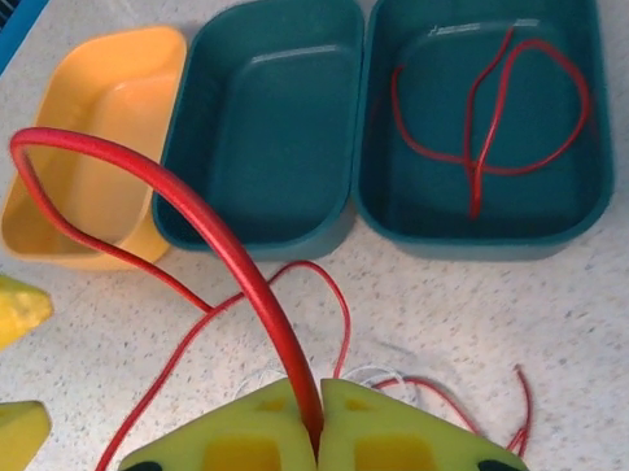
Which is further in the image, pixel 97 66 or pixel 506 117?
pixel 97 66

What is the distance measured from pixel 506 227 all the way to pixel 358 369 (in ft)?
0.49

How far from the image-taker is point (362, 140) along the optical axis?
1.198 feet

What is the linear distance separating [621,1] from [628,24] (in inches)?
0.96

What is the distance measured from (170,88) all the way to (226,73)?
0.08m

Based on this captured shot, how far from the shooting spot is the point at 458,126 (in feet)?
1.36

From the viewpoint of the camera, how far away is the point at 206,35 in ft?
1.53

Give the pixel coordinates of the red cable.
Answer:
(200,217)

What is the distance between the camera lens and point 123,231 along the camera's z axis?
0.48 m

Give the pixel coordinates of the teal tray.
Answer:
(485,241)

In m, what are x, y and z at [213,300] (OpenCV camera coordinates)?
(-0.085, 0.054, 0.430)

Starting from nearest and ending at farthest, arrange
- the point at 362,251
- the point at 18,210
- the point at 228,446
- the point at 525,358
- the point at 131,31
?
the point at 228,446 < the point at 525,358 < the point at 362,251 < the point at 18,210 < the point at 131,31

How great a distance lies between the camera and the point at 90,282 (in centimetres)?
47.9

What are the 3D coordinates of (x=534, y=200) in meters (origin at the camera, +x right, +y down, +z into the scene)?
(0.162, -0.026, 0.372)

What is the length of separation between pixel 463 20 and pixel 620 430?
337 millimetres

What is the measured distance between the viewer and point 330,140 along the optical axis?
1.471 ft

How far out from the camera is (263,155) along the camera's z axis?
465 mm

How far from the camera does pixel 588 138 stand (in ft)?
1.15

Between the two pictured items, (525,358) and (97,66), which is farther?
(97,66)
